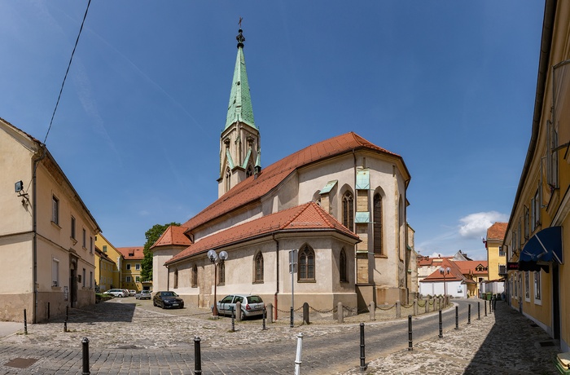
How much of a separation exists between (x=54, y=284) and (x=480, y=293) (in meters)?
61.4

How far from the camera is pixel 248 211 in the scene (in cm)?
3219

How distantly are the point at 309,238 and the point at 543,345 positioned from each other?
12.1 m

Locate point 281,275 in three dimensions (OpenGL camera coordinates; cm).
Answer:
(-20, -472, -2233)

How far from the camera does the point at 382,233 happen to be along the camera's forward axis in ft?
95.9

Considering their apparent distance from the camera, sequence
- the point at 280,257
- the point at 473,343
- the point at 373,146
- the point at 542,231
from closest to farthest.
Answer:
the point at 542,231 → the point at 473,343 → the point at 280,257 → the point at 373,146

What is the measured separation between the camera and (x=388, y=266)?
28703 mm

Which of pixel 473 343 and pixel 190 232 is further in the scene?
pixel 190 232

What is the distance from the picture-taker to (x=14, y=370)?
8305 millimetres

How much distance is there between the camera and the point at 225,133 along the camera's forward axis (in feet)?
181

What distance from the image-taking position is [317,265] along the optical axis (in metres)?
21.8

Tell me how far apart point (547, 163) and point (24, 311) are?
16480mm

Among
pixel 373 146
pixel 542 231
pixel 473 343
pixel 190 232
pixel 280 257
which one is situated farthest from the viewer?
pixel 190 232

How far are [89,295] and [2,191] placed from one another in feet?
51.0

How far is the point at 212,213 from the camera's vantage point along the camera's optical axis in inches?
1626

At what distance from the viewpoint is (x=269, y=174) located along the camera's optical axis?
38188mm

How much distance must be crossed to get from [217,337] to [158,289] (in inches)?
1211

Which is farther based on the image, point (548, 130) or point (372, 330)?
point (372, 330)

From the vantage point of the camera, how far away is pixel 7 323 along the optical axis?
15.9m

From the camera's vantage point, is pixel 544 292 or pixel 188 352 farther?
pixel 544 292

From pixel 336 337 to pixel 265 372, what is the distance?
5.68 meters

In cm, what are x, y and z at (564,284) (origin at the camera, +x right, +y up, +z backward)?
(618, -213, -914)

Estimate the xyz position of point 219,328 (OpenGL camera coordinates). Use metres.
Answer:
(-2.72, -5.83, -17.17)
